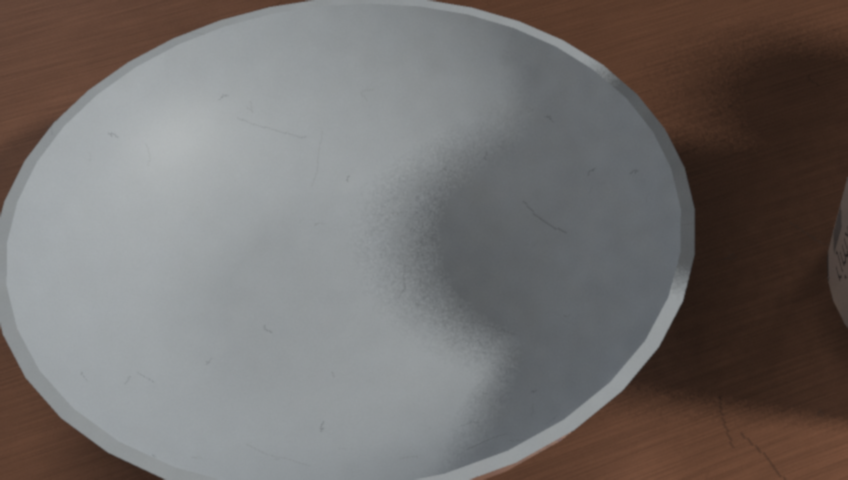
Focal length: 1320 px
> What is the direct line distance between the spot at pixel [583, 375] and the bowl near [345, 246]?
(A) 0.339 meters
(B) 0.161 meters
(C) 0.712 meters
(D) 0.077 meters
D
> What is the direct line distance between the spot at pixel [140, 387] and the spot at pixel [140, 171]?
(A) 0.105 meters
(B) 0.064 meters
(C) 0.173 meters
B
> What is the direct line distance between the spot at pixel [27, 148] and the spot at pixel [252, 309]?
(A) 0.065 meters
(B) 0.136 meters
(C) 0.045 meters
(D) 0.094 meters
D
